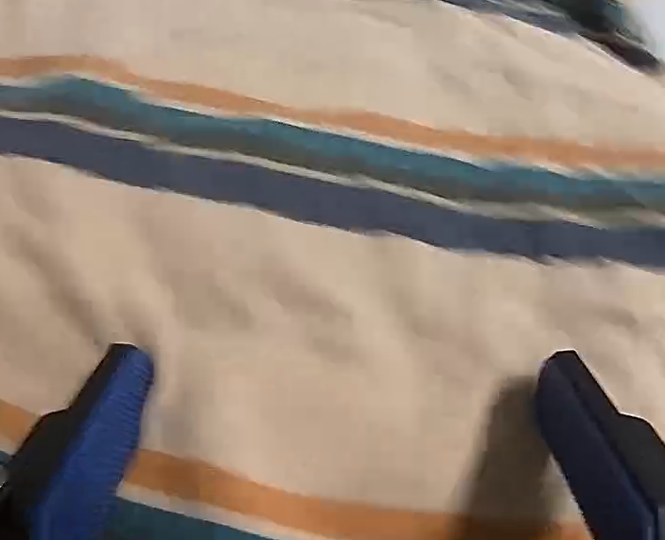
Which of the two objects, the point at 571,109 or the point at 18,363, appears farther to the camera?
the point at 571,109

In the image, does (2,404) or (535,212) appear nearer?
(2,404)

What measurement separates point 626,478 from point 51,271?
5.02 inches

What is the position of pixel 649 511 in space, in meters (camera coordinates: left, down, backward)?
(-0.046, 0.037, -0.071)

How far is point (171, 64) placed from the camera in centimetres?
16.6

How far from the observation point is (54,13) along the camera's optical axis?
0.579 feet

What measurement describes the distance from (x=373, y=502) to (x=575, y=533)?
0.04 metres

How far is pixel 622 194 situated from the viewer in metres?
0.16

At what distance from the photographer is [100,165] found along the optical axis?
0.14m

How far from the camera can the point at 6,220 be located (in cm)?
13.4

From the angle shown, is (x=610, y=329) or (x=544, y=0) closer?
(x=610, y=329)

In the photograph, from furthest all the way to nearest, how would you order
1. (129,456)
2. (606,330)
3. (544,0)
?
(544,0), (606,330), (129,456)

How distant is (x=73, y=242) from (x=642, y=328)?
150 mm

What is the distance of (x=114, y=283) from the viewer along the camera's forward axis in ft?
0.42

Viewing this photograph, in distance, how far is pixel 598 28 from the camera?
214 millimetres

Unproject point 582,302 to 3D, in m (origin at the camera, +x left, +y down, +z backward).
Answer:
(-0.066, 0.010, -0.145)

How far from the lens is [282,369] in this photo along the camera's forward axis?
123mm

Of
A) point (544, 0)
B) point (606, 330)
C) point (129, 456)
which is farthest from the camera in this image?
point (544, 0)

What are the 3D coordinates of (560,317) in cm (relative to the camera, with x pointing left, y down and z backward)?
(-5.8, 1.3, -14.2)

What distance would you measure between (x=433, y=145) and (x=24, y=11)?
15.7 cm

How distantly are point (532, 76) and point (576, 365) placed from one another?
4.78 inches

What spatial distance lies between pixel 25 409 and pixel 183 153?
7.7 centimetres

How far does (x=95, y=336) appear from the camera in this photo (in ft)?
0.40
